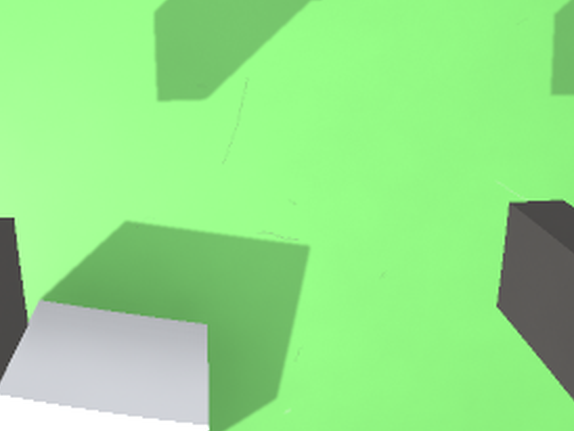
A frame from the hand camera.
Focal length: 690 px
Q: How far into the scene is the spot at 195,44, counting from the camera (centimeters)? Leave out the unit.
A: 18.3
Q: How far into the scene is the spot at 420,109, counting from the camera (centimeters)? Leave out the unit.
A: 19.7
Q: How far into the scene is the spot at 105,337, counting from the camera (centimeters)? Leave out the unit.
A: 19.1
